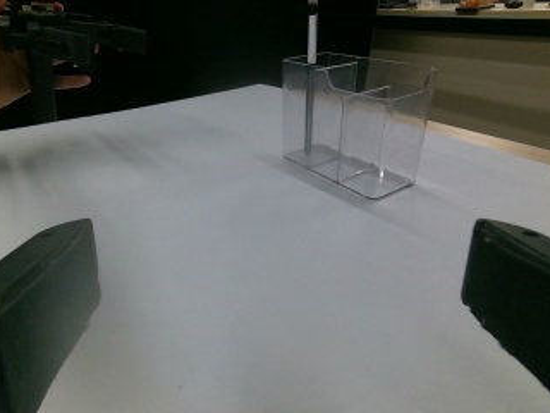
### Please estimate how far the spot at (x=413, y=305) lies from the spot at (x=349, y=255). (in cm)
Approx. 5.4 cm.

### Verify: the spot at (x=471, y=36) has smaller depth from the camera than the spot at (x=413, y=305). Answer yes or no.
No.

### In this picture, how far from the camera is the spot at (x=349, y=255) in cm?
Approx. 25.6 cm.

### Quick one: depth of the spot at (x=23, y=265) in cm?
Approx. 6.4 cm.

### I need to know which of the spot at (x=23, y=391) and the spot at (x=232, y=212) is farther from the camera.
The spot at (x=232, y=212).

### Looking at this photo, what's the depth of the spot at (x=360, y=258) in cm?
Approx. 25.3 cm.

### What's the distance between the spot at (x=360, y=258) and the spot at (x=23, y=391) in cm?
Approx. 21.7 cm.

